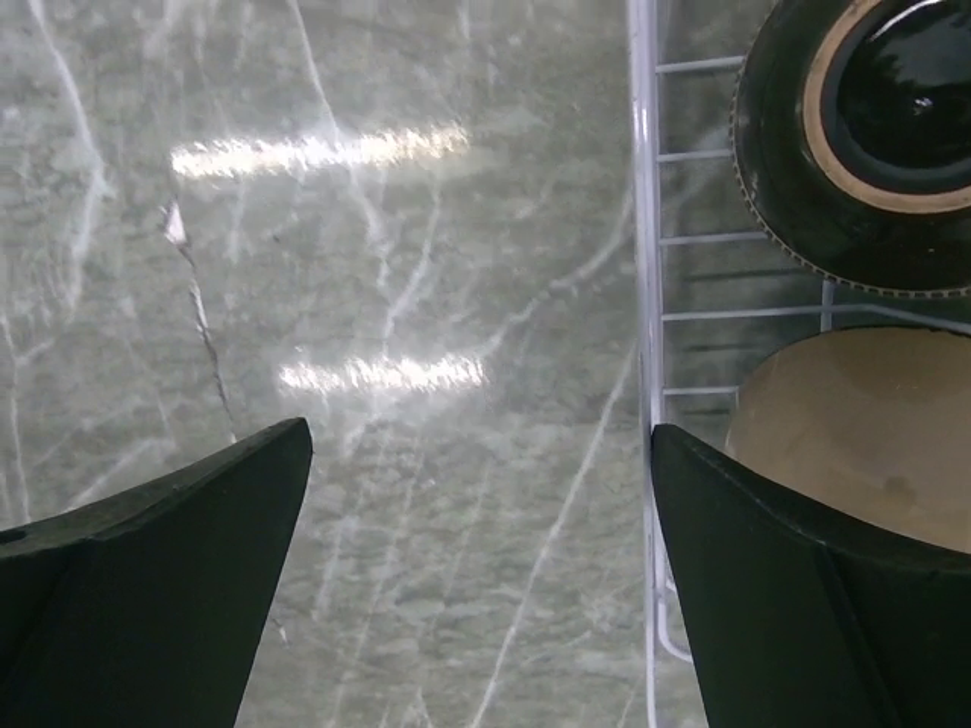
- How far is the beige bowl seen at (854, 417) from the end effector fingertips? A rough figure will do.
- The fingertips are 11cm from the beige bowl.
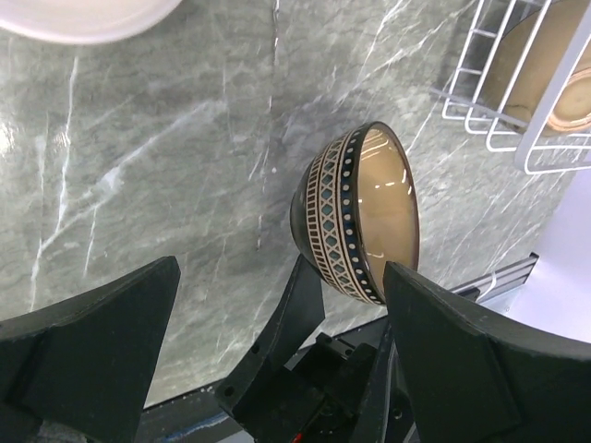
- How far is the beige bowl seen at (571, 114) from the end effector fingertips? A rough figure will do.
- The fingertips are 28cm from the beige bowl seen at (571, 114).
